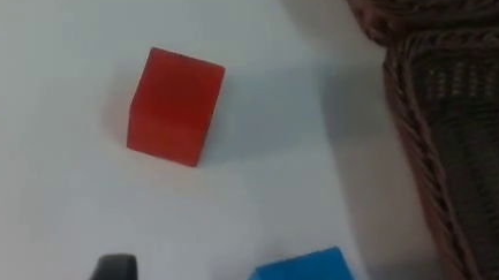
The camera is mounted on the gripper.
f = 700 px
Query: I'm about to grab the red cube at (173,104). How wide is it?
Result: 4.8 centimetres.
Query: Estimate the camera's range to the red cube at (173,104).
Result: 42.7 centimetres.
